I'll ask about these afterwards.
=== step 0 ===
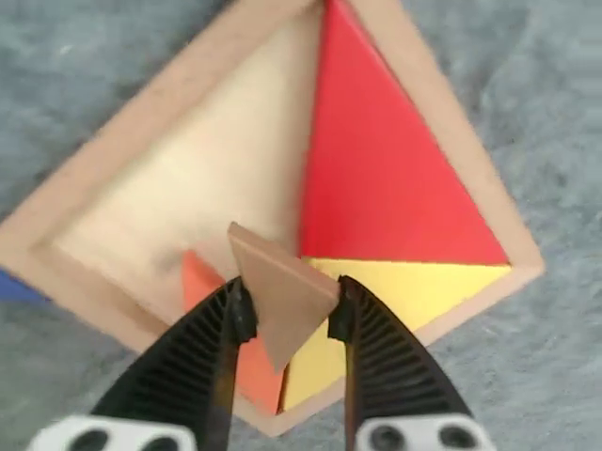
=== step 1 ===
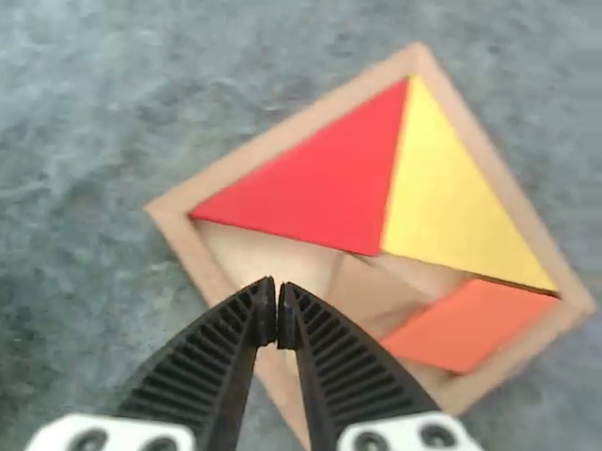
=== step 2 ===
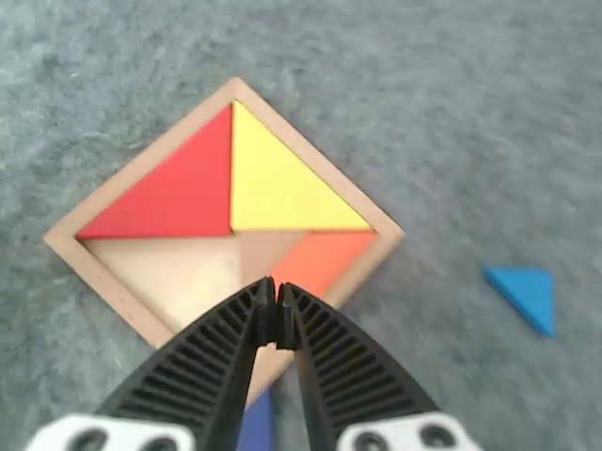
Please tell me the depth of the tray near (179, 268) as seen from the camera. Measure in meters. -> ~0.205 m
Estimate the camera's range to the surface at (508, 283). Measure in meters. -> ~0.216 m
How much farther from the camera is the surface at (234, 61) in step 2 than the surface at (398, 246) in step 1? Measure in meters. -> 0.076 m
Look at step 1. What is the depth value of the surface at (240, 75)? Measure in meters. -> ~0.167 m
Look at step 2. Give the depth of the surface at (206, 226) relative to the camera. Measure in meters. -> ~0.202 m
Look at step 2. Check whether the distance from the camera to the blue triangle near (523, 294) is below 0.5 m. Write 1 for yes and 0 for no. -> 1
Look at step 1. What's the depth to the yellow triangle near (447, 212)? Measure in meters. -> ~0.161 m
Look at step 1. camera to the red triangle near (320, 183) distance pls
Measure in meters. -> ~0.156 m
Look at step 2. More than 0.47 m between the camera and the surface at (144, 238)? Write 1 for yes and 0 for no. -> 0
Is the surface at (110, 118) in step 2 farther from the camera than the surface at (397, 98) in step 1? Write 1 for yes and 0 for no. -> 1
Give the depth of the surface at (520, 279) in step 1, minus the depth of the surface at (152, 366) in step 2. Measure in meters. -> 0.071 m
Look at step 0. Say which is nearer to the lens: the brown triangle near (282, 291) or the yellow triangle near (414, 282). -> The brown triangle
